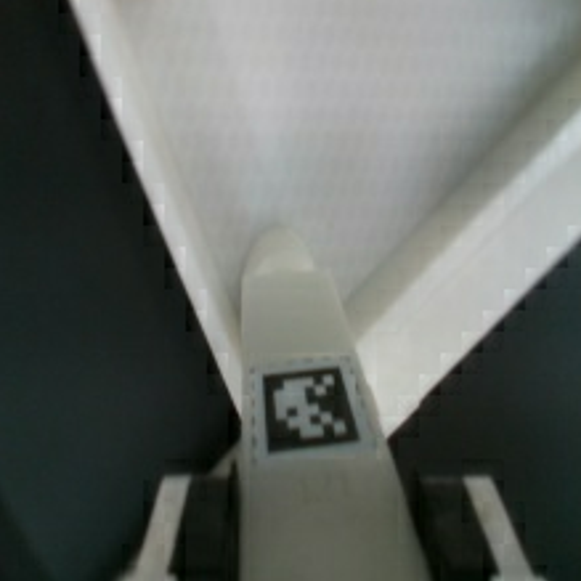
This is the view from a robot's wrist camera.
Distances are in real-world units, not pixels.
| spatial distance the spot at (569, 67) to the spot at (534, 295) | 5.9 centimetres. |
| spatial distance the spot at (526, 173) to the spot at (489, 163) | 2.0 centimetres. |
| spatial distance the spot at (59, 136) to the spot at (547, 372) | 23.0 centimetres. |
